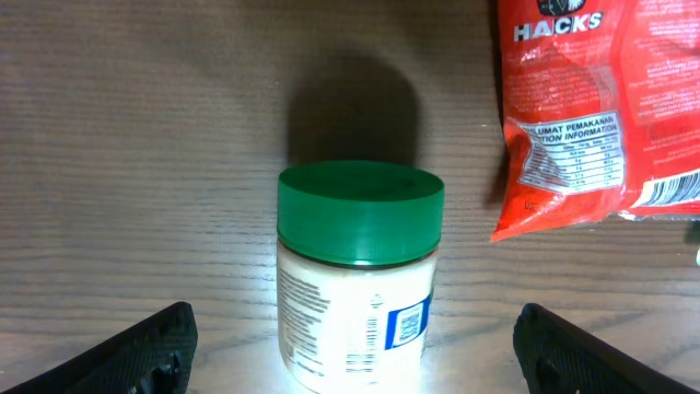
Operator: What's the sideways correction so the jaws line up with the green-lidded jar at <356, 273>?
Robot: right by 0.002 m
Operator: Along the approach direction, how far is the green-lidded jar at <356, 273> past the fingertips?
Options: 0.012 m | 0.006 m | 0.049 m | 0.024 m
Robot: 0.024 m
